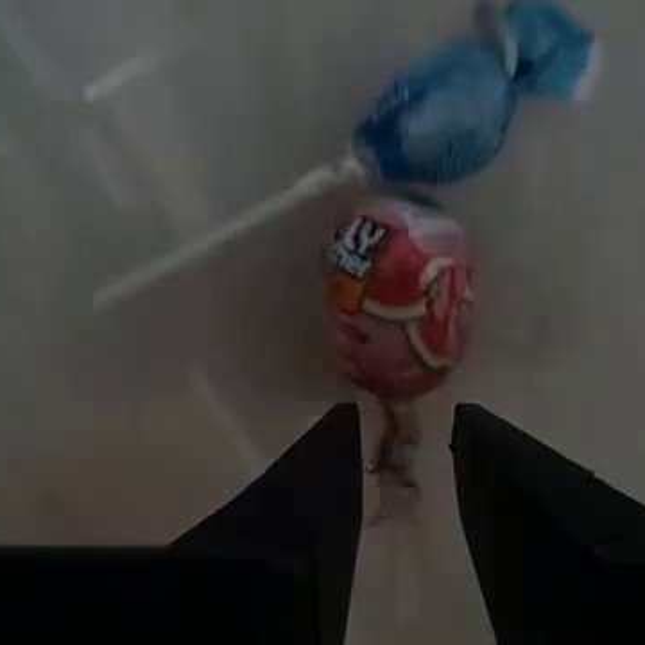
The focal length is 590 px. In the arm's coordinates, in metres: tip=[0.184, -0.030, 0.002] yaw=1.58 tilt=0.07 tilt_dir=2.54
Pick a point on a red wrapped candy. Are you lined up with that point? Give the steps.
Red wrapped candy: pixel (395, 300)
Where the gripper would land: (406, 405)
Gap right in the picture ~ -0.006 m
Gap up in the picture ~ 0.027 m
Picture right, in the arm's axes = (cos(yaw), sin(yaw)) = (cos(1.58), sin(1.58)) = (-0.009, 1.000)
Picture up, in the arm's axes = (-sin(yaw), cos(yaw)) = (-1.000, -0.009)
Move = gap right * picture right + gap up * picture up = -0.006 * (-0.009, 1.000) + 0.027 * (-1.000, -0.009) = (-0.027, -0.006) m
Goal = tip + move = (0.184, -0.030) + (-0.027, -0.006) = (0.157, -0.036) m
Distance to move = sqrt((-0.027)**2 + (-0.006)**2) = 0.028 m
Lined up (within 0.02 m)? 0.028 >= 0.02, so no
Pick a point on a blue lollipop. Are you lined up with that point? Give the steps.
Blue lollipop: pixel (441, 110)
Where the gripper would land: (406, 405)
Gap right in the picture ~ 0.002 m
Gap up in the picture ~ 0.055 m
Picture right, in the arm's axes = (cos(yaw), sin(yaw)) = (cos(1.58), sin(1.58)) = (-0.009, 1.000)
Picture up, in the arm's axes = (-sin(yaw), cos(yaw)) = (-1.000, -0.009)
Move = gap right * picture right + gap up * picture up = 0.002 * (-0.009, 1.000) + 0.055 * (-1.000, -0.009) = (-0.055, 0.002) m
Goal = tip + move = (0.184, -0.030) + (-0.055, 0.002) = (0.129, -0.028) m
Distance to move = sqrt((-0.055)**2 + 0.002**2) = 0.055 m
Lined up (within 0.02 m)? 0.055 >= 0.02, so no
